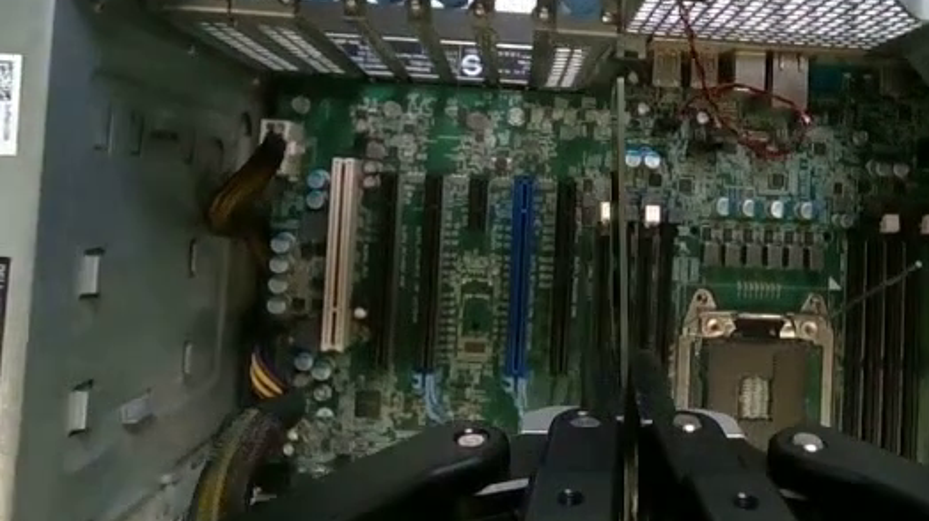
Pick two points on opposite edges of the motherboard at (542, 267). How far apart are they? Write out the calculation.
Real size ~ 27.5 cm
Edges: (268, 279), (846, 254)
Size in the image = sqrt((846 - 268)**2 + (279 - 254)**2) = 579 px
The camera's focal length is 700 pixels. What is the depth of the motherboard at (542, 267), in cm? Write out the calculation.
Distance = focal length * real size / size in the image = 700 * 27.5 / 579 = 33.2 cm
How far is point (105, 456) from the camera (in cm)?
21.3
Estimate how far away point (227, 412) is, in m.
0.30
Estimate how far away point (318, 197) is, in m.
0.32
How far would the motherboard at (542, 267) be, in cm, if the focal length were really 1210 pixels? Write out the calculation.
Distance = focal length * real size / size in the image = 1210 * 27.5 / 579 = 57.5 cm
